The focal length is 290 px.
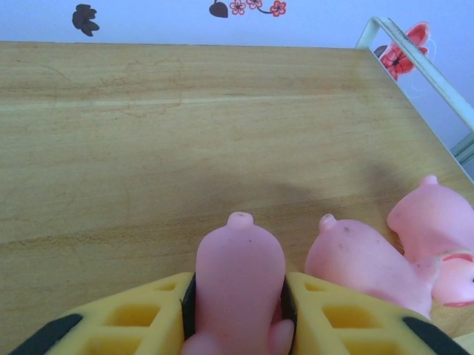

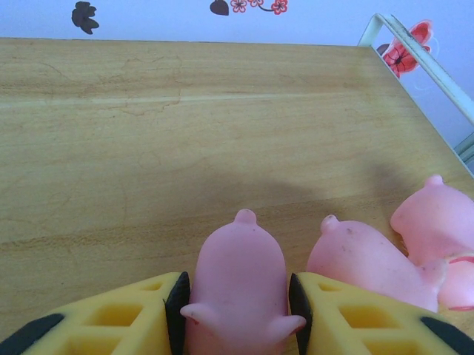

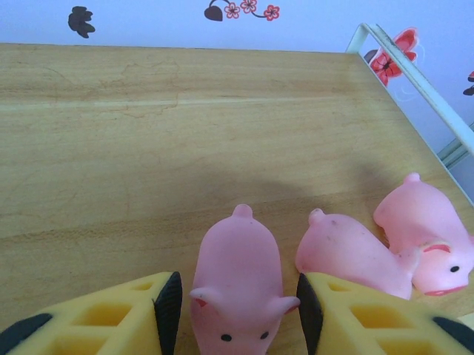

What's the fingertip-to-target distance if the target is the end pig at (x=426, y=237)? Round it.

0.07 m

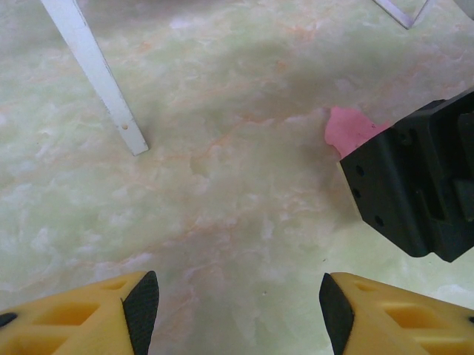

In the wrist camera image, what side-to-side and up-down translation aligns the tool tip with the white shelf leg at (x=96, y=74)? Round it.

0.07 m to the left / 0.05 m up

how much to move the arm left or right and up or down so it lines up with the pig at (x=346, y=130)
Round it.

0.07 m to the right / 0.00 m up

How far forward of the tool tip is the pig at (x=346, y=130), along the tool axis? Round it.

0.12 m

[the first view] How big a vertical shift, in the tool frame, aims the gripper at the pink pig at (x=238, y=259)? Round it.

0.01 m up

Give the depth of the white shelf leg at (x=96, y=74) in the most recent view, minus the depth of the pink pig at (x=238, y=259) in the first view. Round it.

0.06 m

